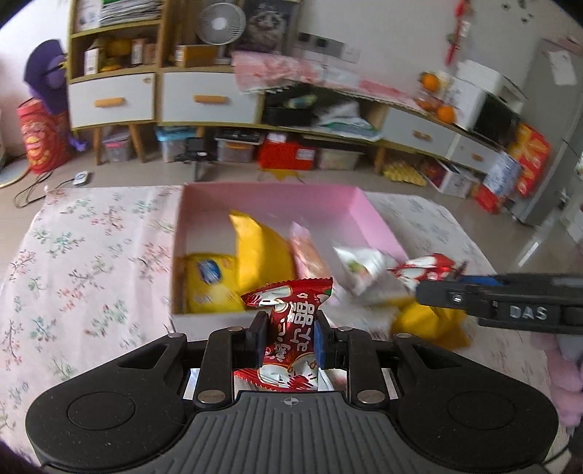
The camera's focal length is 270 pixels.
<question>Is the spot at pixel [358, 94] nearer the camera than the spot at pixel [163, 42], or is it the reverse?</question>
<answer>The spot at pixel [163, 42]</answer>
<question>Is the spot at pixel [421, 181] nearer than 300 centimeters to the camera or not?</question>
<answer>Yes</answer>
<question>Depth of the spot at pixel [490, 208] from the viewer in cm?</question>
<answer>143.0 centimeters</answer>
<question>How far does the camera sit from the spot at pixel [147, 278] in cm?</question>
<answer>26.2 centimeters</answer>
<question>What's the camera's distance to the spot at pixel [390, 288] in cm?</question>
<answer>26.3 centimeters</answer>
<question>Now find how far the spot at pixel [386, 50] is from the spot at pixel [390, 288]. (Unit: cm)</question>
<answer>135.3 centimeters</answer>
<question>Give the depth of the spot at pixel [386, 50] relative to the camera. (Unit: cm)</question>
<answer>103.4 centimeters</answer>
